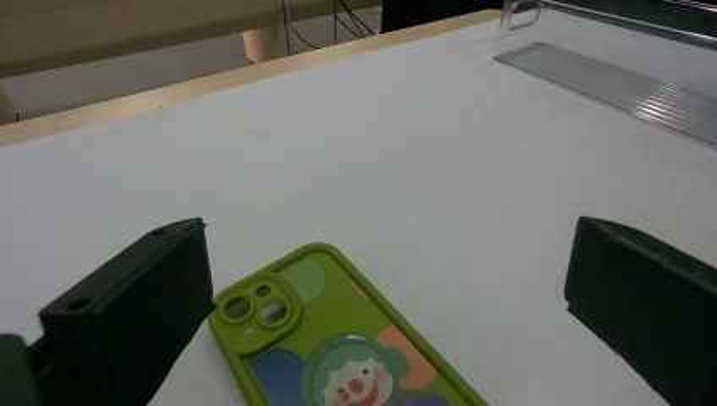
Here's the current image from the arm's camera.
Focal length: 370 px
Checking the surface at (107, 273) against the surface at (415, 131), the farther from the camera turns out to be the surface at (415, 131).
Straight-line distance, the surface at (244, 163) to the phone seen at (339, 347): 0.17 m.
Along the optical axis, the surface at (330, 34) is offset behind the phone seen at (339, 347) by 1.77 m.
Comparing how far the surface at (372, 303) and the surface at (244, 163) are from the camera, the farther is the surface at (244, 163).
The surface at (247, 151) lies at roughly 0.29 m from the camera.
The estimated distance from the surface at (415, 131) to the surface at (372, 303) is 0.18 m.
